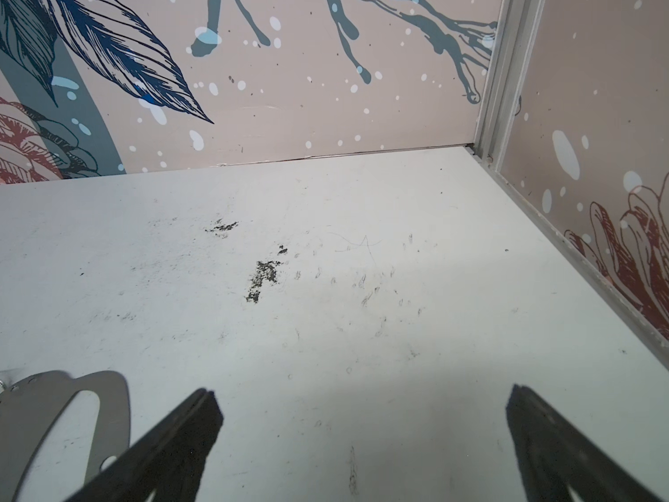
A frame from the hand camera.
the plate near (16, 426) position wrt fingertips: Left: 8.4 inches, down: 3.7 inches, forward: 2.0 inches.
